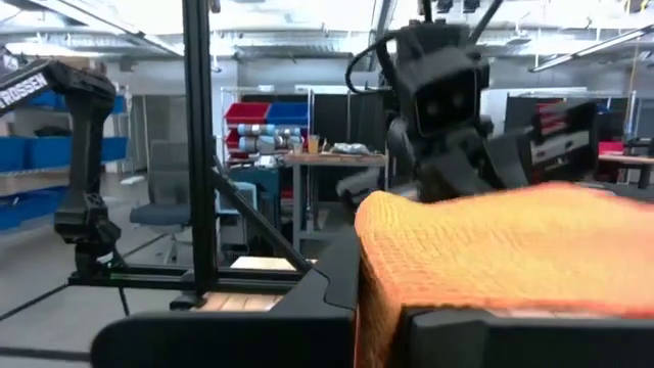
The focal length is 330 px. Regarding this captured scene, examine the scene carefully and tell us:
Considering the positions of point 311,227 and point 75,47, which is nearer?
point 311,227

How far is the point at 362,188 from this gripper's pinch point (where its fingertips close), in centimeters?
13.0

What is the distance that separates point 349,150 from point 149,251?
2.00 m

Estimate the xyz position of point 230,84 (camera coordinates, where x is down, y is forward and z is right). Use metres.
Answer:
(-1.475, 4.813, -1.435)

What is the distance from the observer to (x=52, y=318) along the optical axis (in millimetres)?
2000

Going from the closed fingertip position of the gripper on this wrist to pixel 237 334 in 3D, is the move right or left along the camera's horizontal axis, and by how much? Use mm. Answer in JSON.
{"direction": "left", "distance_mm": 20}

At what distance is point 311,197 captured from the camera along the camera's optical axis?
3.08 m

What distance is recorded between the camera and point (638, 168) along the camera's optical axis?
3.10m

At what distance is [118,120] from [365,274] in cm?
458.4

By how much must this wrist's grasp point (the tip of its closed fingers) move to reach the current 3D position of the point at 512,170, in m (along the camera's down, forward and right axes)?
(-0.028, 0.088, 0.100)

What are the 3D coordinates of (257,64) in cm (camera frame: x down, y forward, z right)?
(-175.1, 479.7, -104.4)

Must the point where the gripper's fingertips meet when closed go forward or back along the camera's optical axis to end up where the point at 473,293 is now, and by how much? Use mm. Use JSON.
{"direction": "back", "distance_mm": 43}

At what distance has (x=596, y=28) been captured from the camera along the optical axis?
415.8 centimetres

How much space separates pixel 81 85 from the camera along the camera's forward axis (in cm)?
61.2

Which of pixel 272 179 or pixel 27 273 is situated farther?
pixel 27 273

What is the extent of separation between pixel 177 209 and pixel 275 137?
3.532ft

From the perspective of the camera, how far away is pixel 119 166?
12.698 ft

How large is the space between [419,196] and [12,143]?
354.5cm

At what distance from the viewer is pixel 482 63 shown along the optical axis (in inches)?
8.51

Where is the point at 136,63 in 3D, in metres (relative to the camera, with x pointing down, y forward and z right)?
(-1.652, 4.460, -2.614)

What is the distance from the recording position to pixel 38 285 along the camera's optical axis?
7.885 ft

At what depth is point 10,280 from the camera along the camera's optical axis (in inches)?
97.22

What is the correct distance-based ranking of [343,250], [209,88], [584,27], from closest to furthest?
[343,250], [209,88], [584,27]

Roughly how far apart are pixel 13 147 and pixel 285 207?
2.22 m

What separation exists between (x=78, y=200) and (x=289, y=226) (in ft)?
7.15

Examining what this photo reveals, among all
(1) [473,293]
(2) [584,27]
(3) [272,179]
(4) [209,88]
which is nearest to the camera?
(1) [473,293]

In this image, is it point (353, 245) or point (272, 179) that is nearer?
point (353, 245)
